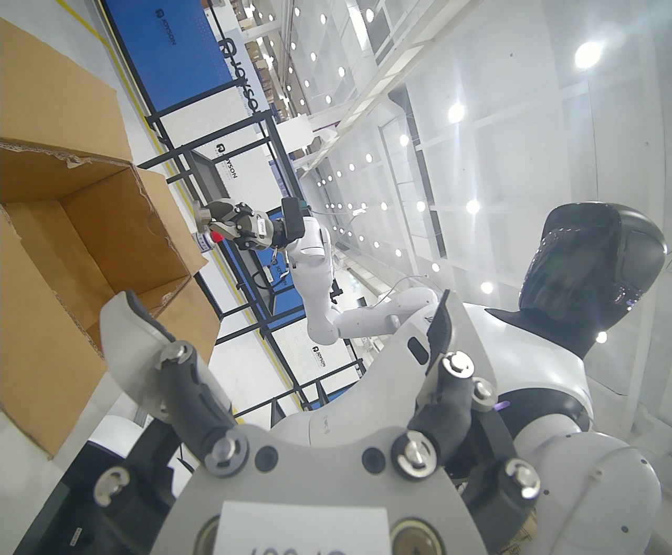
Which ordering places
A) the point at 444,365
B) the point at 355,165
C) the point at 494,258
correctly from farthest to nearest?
the point at 355,165 > the point at 494,258 > the point at 444,365

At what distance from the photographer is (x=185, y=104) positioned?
2579 millimetres

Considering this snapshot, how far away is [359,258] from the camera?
24.326 ft

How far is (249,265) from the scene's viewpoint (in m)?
1.16

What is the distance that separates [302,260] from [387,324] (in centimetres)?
30.6

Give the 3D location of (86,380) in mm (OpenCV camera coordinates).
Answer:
(-197, 83, 198)

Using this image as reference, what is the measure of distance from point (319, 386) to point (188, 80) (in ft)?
10.81

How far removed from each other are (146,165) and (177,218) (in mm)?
577

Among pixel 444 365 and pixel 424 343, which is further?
pixel 424 343

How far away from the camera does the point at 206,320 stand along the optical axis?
0.49m

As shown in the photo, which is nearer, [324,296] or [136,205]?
[136,205]

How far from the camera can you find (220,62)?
8.305 feet

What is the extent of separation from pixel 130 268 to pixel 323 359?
11.377 feet

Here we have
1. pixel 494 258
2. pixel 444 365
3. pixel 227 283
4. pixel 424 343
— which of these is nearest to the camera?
pixel 444 365

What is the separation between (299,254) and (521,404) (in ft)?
1.54

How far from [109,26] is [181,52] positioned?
2.695 feet

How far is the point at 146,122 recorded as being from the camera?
251.6 centimetres

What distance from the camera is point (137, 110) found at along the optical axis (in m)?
2.42

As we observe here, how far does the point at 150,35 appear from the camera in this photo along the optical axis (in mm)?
2358

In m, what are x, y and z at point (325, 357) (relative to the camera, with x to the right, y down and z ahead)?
(0.065, 1.118, 3.714)

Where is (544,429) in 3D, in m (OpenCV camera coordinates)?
(0.280, 0.184, 0.292)

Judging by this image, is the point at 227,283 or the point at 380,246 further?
the point at 380,246

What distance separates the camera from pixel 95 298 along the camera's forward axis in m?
0.44
